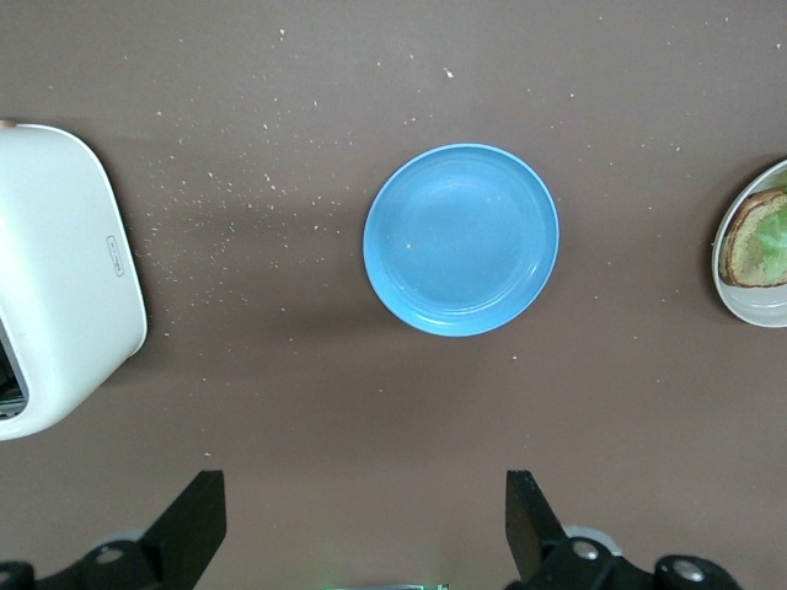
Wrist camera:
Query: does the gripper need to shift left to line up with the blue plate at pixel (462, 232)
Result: No.
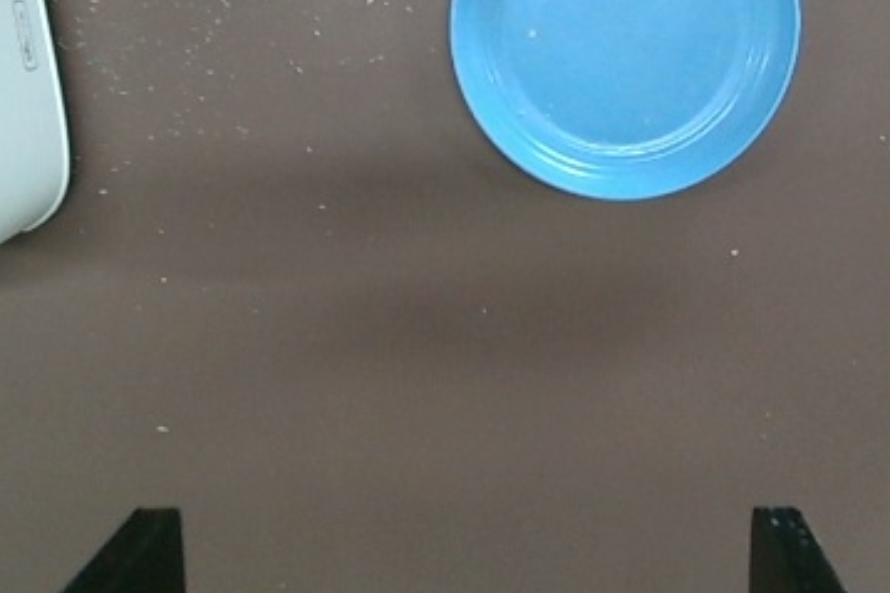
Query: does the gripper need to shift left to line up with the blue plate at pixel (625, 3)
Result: No.
